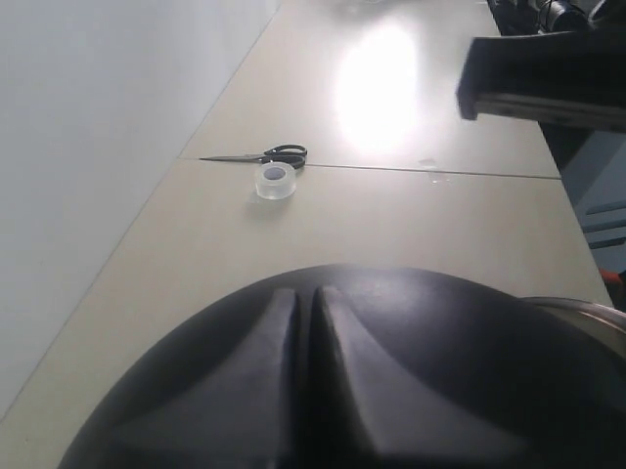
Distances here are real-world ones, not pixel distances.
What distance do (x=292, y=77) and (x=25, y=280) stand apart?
78.1cm

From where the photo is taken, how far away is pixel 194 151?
953 mm

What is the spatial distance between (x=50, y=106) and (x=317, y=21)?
102.3 centimetres

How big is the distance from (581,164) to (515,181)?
758 millimetres

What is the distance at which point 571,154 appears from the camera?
143.5cm

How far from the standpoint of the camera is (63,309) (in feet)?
2.117

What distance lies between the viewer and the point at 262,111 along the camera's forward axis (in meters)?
1.054

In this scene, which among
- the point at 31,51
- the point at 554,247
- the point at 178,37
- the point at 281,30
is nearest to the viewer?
the point at 31,51

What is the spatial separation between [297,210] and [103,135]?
1.025ft

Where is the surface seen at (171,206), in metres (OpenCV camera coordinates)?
(-0.240, -0.010, 0.826)

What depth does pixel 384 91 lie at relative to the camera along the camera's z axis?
108.4 cm

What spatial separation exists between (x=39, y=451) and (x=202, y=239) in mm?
342

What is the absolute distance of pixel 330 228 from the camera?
758mm

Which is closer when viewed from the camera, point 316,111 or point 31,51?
point 31,51

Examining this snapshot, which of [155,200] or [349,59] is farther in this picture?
[349,59]

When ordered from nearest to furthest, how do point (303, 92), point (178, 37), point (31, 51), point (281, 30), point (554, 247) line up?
1. point (31, 51)
2. point (554, 247)
3. point (178, 37)
4. point (303, 92)
5. point (281, 30)

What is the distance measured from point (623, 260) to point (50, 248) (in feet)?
4.937

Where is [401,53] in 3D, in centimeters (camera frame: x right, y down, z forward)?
(22.9, -40.5, 123.1)

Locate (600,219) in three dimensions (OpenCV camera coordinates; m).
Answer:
(0.854, 0.021, 1.439)

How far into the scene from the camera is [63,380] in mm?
587

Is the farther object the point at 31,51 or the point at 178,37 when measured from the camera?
the point at 178,37

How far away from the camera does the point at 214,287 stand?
0.680 m

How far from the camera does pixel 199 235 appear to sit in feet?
2.512
